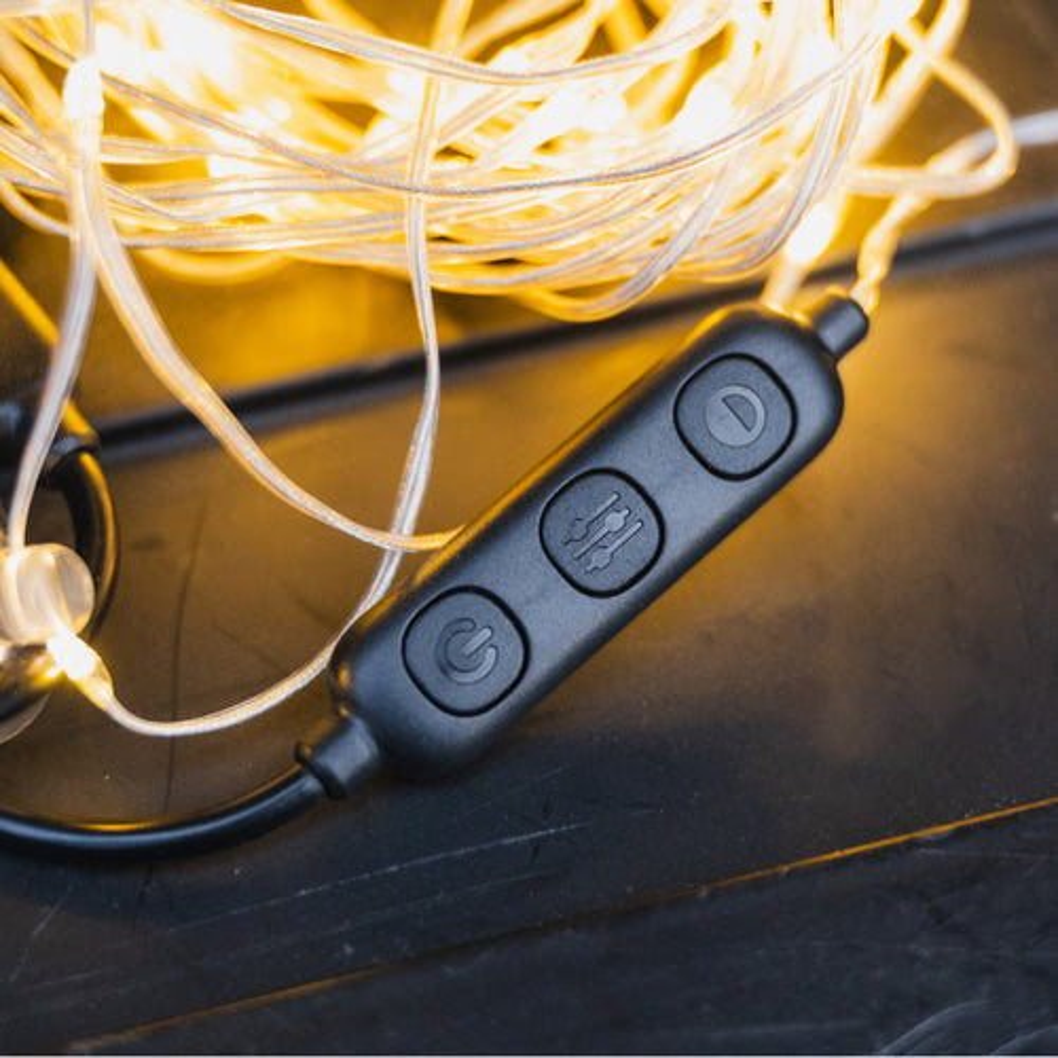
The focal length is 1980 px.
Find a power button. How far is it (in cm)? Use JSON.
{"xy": [464, 650], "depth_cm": 19.9}
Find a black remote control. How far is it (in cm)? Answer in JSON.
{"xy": [595, 534], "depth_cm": 20.4}
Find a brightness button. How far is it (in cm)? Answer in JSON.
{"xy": [735, 417], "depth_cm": 20.8}
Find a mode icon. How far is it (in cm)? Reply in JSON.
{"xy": [602, 532], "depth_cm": 20.4}
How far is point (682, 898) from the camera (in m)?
0.202
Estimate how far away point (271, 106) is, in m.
0.232
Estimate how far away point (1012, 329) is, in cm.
23.4
